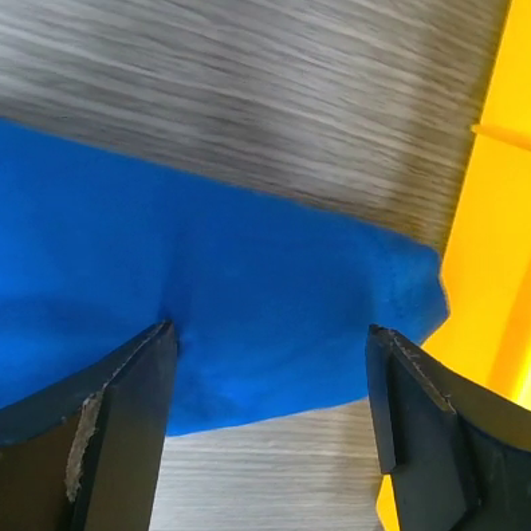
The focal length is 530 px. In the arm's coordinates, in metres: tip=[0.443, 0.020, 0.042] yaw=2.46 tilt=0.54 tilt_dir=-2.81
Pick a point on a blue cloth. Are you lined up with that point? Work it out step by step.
Blue cloth: pixel (18, 250)
Spot straight below the gripper: (259, 314)
Offset right in the picture ≈ -0.064 m
Offset up in the picture ≈ 0.028 m
Picture right, in the arm's axes = (cos(yaw), sin(yaw)) = (cos(2.46), sin(2.46)) = (-0.777, 0.630)
Picture up, in the arm's axes = (-sin(yaw), cos(yaw)) = (-0.630, -0.777)
Move = offset right × picture right + offset up × picture up = -0.064 × (-0.777, 0.630) + 0.028 × (-0.630, -0.777) = (0.032, -0.062) m
Target = tip + move = (0.443, 0.020) + (0.032, -0.062) = (0.475, -0.042) m
Distance to move = √(0.032² + (-0.062)²) = 0.070 m
Lined up (within 0.02 m)? 0.070 ≥ 0.02, so no
